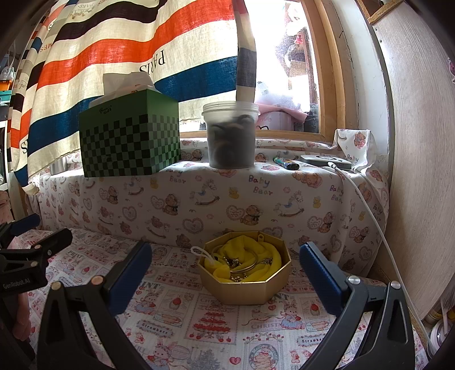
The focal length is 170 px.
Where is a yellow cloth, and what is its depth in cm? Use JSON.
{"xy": [233, 249], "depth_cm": 25.9}
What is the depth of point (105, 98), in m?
0.223
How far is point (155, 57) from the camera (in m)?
0.273
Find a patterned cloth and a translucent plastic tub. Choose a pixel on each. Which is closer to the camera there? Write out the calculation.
Patterned cloth: at (171, 314), depth ~ 16.1 cm
Translucent plastic tub: at (231, 121), depth ~ 24.6 cm
Depths: 16.1 < 24.6
Answer: patterned cloth
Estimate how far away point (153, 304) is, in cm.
17.1
